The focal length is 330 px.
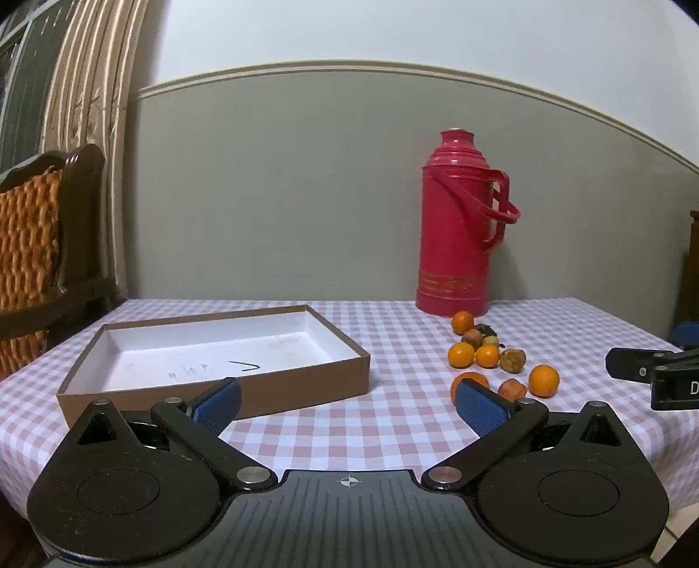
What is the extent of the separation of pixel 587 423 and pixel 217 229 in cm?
76.2

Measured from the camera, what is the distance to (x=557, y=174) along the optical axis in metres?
0.682

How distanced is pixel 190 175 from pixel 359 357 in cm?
62.3

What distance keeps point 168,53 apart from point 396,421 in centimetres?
100.3

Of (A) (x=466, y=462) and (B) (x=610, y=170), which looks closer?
(A) (x=466, y=462)

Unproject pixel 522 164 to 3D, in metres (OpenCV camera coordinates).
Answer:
(0.429, -0.339, 0.677)

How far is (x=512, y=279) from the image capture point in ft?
2.453

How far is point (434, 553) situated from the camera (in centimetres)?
4.0

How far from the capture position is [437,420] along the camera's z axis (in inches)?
11.69

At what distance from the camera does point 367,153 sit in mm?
671

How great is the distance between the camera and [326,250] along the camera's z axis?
0.722 metres

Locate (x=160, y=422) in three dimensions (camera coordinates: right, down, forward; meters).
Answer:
(-0.056, 0.035, 0.080)

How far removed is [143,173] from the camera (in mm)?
657

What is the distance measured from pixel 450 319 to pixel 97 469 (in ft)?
1.971

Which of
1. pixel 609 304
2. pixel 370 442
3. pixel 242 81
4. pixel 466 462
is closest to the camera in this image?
pixel 466 462

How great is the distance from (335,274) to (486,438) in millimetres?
673

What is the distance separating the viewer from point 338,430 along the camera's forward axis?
284mm

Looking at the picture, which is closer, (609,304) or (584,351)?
(584,351)

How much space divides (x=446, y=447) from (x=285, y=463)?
13.7cm

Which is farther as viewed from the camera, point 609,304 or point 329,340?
point 609,304

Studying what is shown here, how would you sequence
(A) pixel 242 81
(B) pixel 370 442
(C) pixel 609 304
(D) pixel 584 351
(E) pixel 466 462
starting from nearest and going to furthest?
(E) pixel 466 462 < (B) pixel 370 442 < (D) pixel 584 351 < (A) pixel 242 81 < (C) pixel 609 304

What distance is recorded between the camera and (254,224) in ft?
2.310

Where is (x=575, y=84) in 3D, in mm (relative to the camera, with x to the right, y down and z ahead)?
(672, -646, 630)
